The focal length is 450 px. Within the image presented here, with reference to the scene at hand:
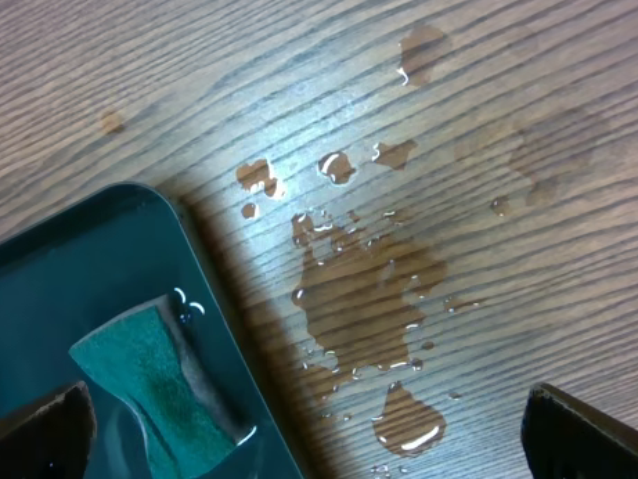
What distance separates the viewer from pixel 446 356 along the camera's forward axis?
24.4cm

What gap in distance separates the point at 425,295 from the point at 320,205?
0.073 meters

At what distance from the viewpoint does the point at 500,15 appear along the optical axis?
0.220m

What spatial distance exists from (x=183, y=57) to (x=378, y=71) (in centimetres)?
10.1

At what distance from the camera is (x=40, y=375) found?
25.8cm

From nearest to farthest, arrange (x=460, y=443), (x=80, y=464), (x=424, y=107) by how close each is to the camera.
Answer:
(x=80, y=464) < (x=424, y=107) < (x=460, y=443)

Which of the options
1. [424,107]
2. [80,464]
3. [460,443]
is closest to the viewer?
[80,464]

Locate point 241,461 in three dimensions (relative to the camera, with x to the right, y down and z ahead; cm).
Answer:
(-4.5, 12.8, 25.5)

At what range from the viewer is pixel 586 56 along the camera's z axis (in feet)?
0.721

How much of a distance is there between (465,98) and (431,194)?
1.97 inches

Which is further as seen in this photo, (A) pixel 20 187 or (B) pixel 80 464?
(A) pixel 20 187

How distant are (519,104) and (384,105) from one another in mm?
67

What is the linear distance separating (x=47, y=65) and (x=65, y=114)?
1.07 inches

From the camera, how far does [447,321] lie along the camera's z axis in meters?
0.241

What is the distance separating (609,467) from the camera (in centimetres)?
7.0

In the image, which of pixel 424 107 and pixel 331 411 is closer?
pixel 424 107

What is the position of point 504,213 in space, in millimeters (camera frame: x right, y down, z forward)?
(95, -13, 232)

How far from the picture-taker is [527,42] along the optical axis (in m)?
0.221

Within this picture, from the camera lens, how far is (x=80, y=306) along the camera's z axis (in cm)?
25.1

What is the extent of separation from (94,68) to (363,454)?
260mm

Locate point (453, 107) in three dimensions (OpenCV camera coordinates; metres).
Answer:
(0.067, -0.066, 0.227)

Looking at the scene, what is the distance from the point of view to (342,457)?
0.256 m

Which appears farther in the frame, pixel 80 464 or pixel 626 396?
pixel 626 396
